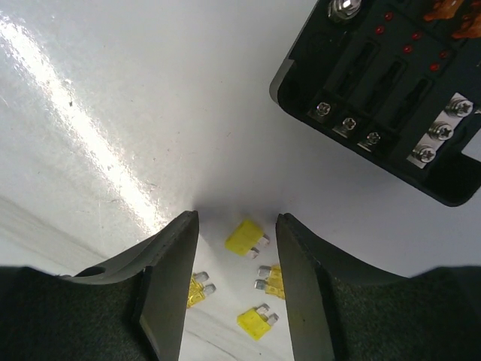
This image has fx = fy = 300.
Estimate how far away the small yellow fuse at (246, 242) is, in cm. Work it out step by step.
Actual span ≈ 1.9 cm
Opposite edges: (236, 253), (259, 228)
Apparent span = √((259 − 236)² + (253 − 228)²) = 34 px
Depth = focal length × actual span ÷ apparent span = 300 × 1.9 ÷ 34 = 16.8 cm
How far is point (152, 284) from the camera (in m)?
0.072
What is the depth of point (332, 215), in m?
0.152
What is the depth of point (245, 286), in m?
0.167
